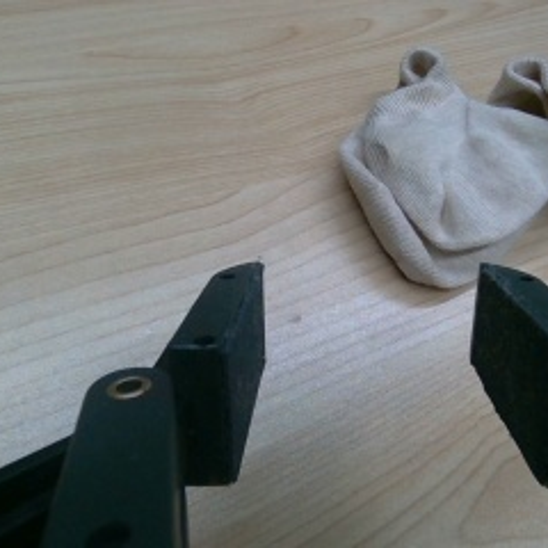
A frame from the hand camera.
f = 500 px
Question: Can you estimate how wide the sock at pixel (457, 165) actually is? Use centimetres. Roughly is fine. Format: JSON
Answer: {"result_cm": 7}

